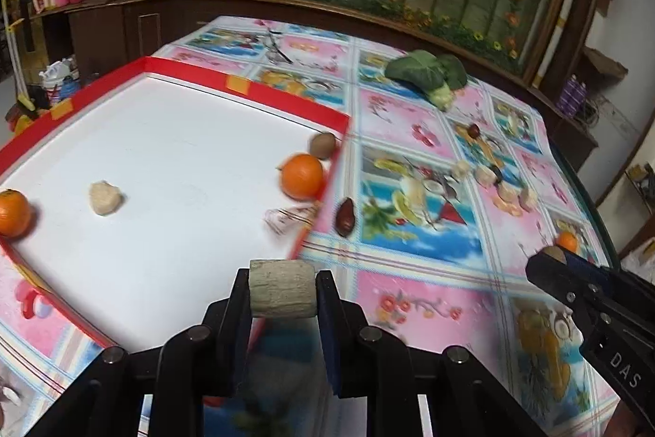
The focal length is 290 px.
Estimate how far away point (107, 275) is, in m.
0.144
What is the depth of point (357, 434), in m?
0.111
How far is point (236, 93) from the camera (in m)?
0.286
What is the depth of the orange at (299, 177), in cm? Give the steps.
True size ≈ 3.0 cm
Endpoints: (280, 177), (324, 177)
Size in the image = 324 − 280 = 44 px
Depth = focal length × true size / size in the image = 290 × 3.0 / 44 = 19.8 cm
